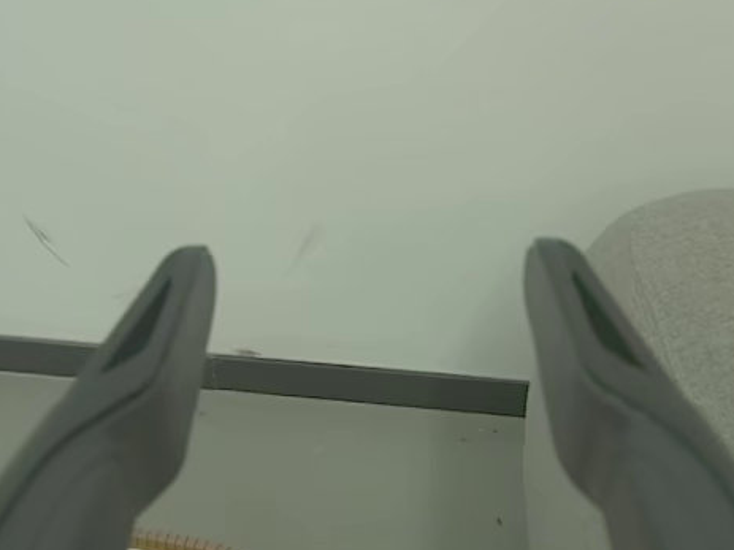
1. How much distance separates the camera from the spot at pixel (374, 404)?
0.777 m
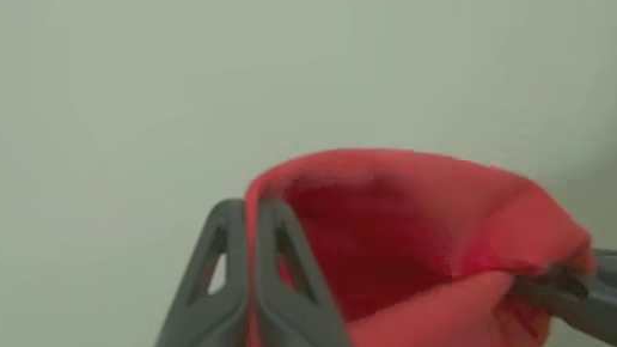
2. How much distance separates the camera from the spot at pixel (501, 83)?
0.828 m
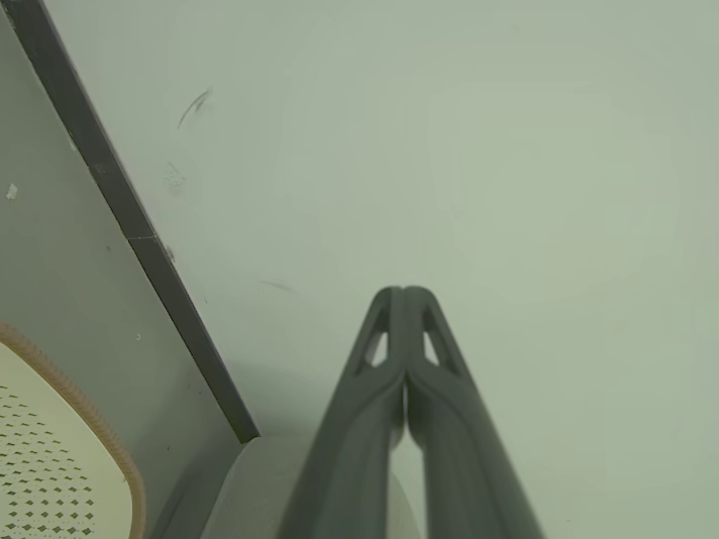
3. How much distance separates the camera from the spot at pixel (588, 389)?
0.681 m
